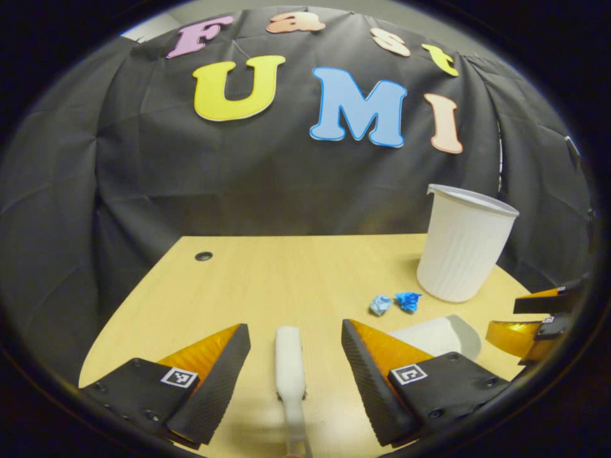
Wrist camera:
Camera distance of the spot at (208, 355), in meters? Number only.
0.081

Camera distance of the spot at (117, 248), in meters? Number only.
0.592

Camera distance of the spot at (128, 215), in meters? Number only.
0.581

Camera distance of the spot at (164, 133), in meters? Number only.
0.506

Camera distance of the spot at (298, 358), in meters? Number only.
0.224

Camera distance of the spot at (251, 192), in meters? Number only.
0.643

